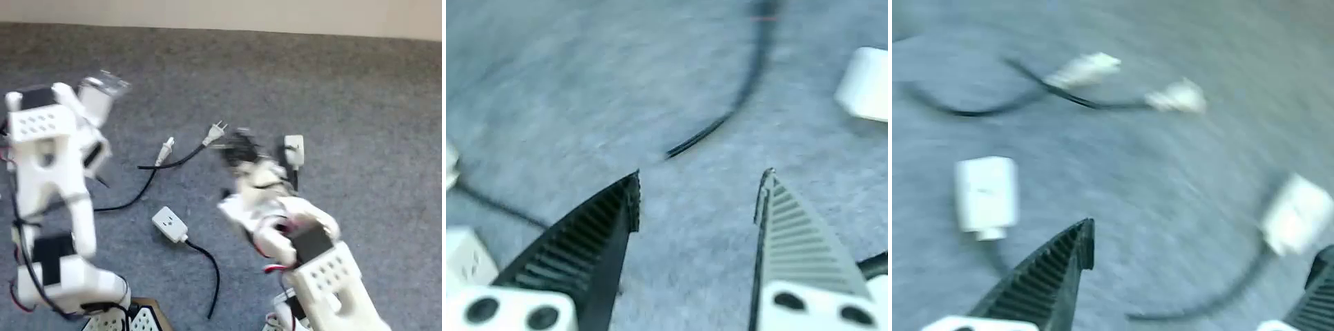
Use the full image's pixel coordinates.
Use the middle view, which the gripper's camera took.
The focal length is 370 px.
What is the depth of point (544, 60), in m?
0.200
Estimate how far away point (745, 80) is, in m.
0.197
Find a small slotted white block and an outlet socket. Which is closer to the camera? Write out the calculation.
Small slotted white block: pixel (456, 260), depth ≈ 24.0 cm
Outlet socket: pixel (884, 84), depth ≈ 18.4 cm
Compare the depths: 18.4 < 24.0
Answer: outlet socket
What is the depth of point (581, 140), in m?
0.219
